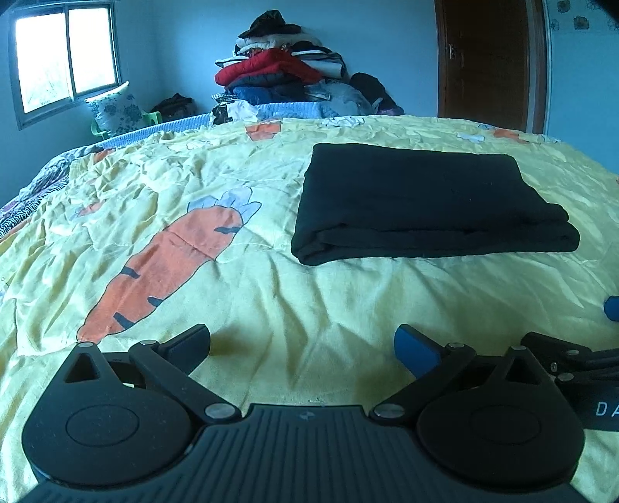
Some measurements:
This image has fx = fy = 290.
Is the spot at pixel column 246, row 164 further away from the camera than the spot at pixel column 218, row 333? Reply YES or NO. YES
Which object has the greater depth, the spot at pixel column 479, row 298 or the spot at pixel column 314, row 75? spot at pixel column 314, row 75
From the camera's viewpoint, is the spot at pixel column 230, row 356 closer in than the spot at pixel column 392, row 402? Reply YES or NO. NO
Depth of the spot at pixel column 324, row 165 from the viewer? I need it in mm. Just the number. 298
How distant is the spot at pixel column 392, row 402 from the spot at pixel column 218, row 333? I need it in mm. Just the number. 121
